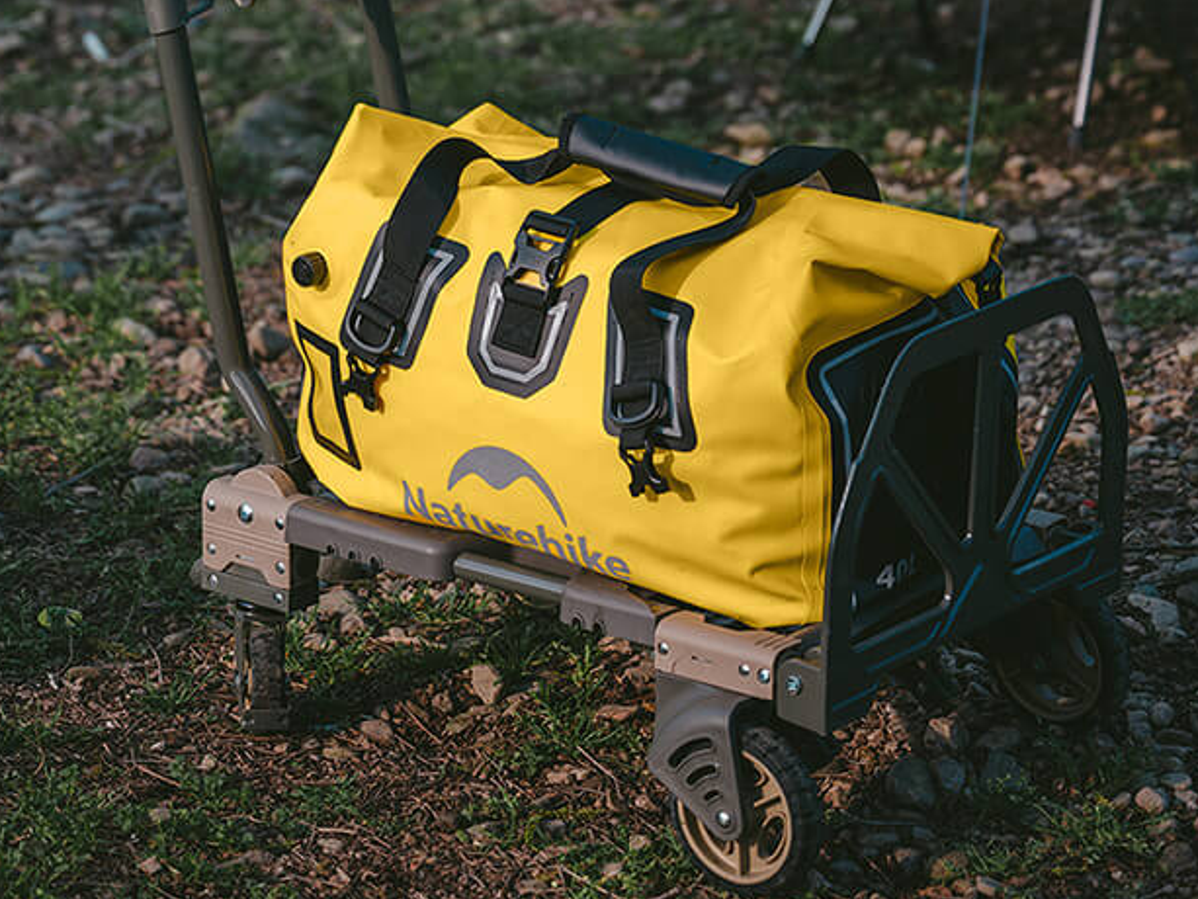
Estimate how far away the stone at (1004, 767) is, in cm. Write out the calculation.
Edges: (980, 772), (1027, 772)
True span ~ 8.2 cm
Apparent span = 1027 - 980 = 47 px
Focal length ~ 2060 px
Distance from the camera = focal length * true span / apparent span = 2060 * 8.2 / 47 = 359.4 cm
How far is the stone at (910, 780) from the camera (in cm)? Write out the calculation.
Edges: (910, 754), (910, 810)
True span ~ 9.5 cm
Apparent span = 810 - 754 = 56 px
Distance from the camera = focal length * true span / apparent span = 2060 * 9.5 / 56 = 349.5 cm
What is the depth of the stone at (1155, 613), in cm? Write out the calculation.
Edges: (1136, 590), (1176, 639)
True span ~ 12.2 cm
Apparent span = sqrt((1176 - 1136)**2 + (639 - 590)**2) = 63 px
Distance from the camera = focal length * true span / apparent span = 2060 * 12.2 / 63 = 398.9 cm
